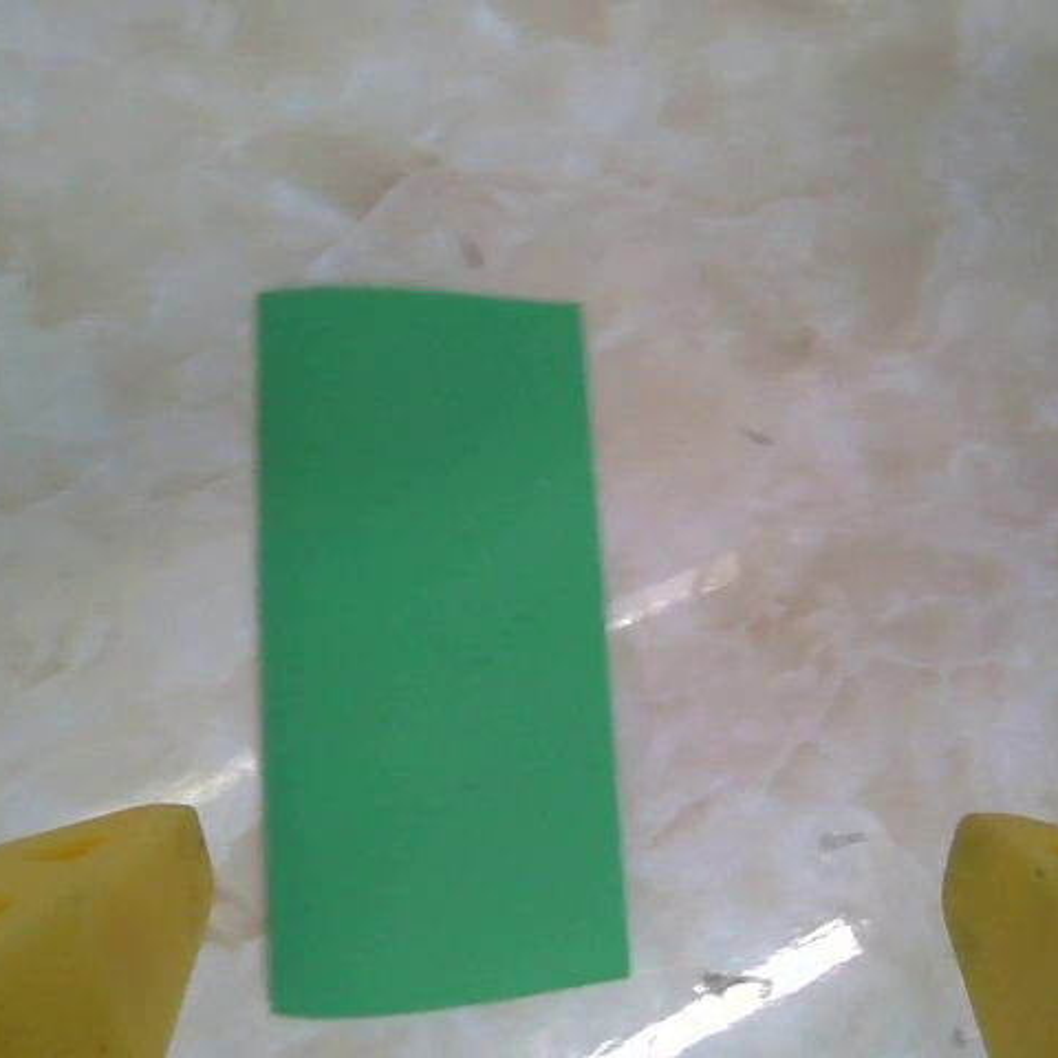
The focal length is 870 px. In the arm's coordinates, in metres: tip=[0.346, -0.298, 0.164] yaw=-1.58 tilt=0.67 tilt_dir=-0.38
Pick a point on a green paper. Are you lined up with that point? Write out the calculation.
Green paper: pixel (441, 765)
Going straight down, the gripper lands at: (426, 744)
Offset right in the image ≈ 0.005 m
Offset up in the image ≈ -0.005 m
Image right, in the arm's axes = (cos(yaw), sin(yaw)) = (cos(-1.58), sin(-1.58)) = (-0.009, -1.000)
Image up, in the arm's axes = (-sin(yaw), cos(yaw)) = (1.000, -0.009)
Move = offset right × image right + offset up × image up = 0.005 × (-0.009, -1.000) + (-0.005) × (1.000, -0.009) = (-0.005, -0.005) m
New position = tip + move = (0.346, -0.298) + (-0.005, -0.005) = (0.341, -0.303) m
Distance to move = √((-0.005)² + (-0.005)²) = 0.007 m
Lined up (within 0.02 m)? 0.007 < 0.02, so yes
